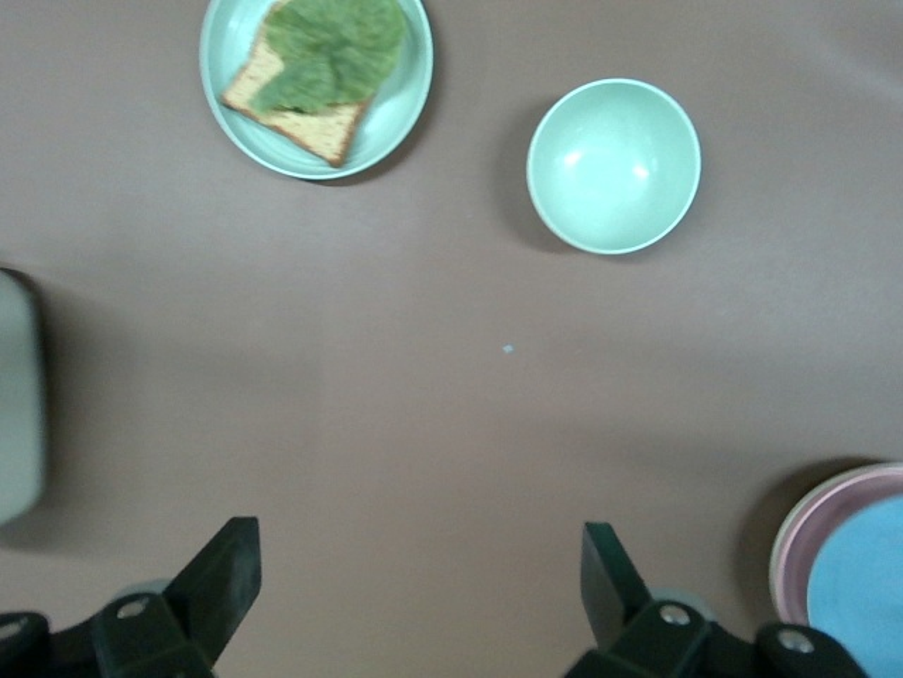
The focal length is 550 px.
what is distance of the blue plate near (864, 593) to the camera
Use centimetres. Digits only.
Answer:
47.7
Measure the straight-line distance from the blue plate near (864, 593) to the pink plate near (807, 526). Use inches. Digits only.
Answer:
3.0
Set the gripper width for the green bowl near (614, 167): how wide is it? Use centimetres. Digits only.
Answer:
13.8
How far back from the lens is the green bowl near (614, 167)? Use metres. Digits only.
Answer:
0.474
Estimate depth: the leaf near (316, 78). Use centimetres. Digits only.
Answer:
45.1
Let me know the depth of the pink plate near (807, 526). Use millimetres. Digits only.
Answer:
480
